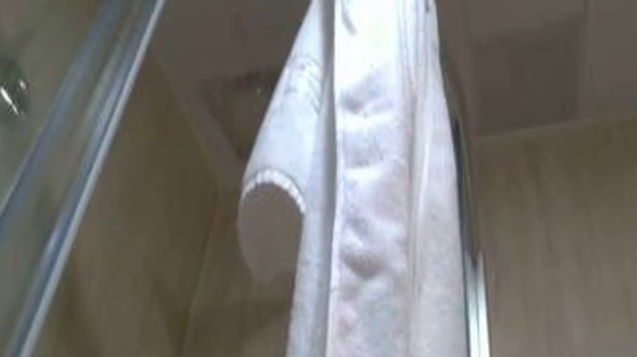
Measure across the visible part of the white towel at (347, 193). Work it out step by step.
Real size ≈ 27.3 cm
Edges: (240, 203), (456, 184)
Size in the image = √((456 − 240)² + (203 − 184)²) = 217 px
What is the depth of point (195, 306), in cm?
158.6
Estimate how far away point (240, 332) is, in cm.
148.5
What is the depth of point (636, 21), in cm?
133.6
